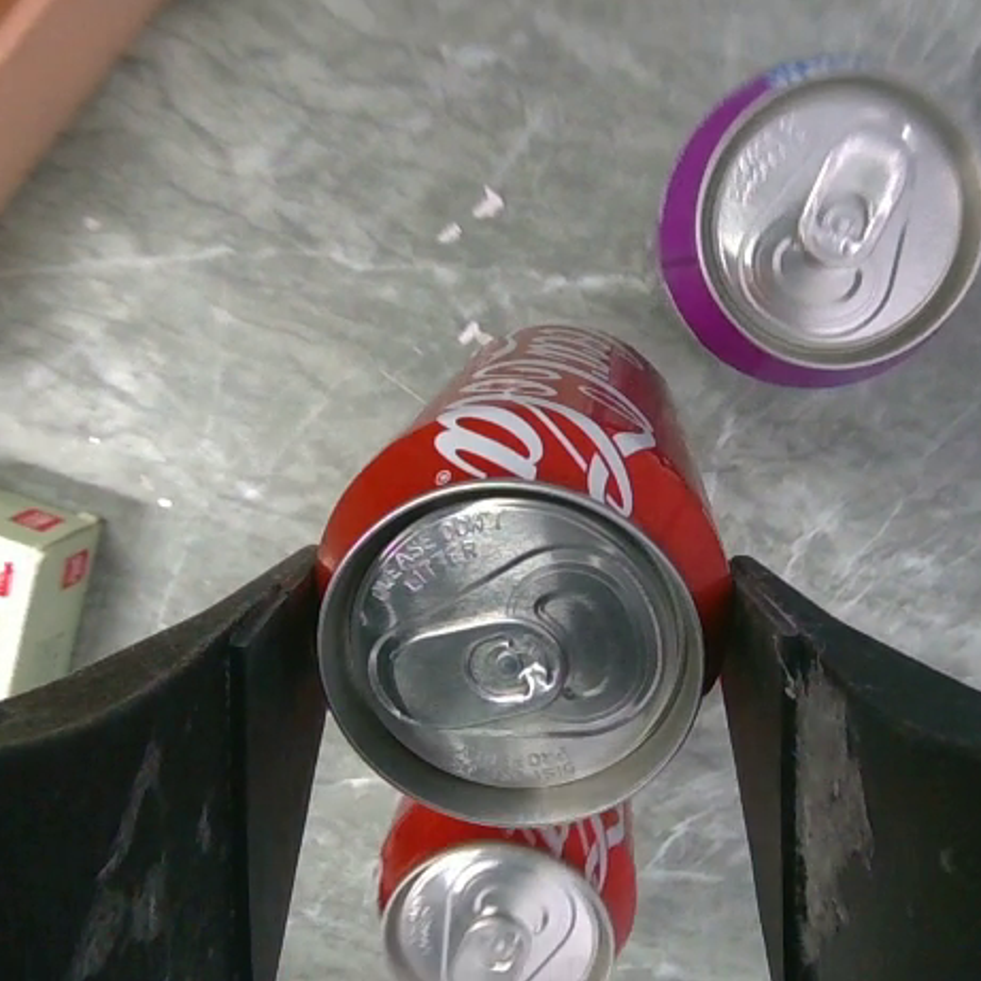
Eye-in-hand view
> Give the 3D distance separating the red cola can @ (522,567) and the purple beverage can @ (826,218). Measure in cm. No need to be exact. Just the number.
9
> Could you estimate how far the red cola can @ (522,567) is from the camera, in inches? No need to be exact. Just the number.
4
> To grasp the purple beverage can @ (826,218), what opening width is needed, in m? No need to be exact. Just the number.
0.06
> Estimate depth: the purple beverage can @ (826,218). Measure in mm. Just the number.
154
